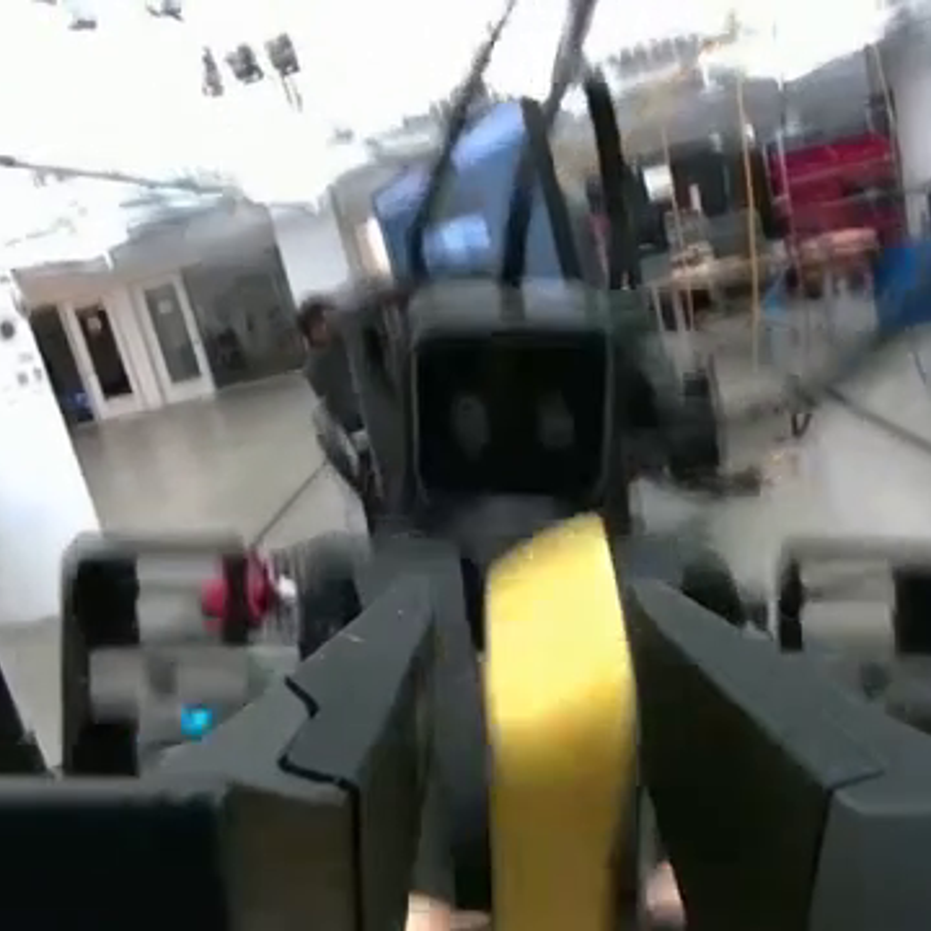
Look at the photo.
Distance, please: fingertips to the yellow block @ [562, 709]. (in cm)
Something like 3.3 centimeters.
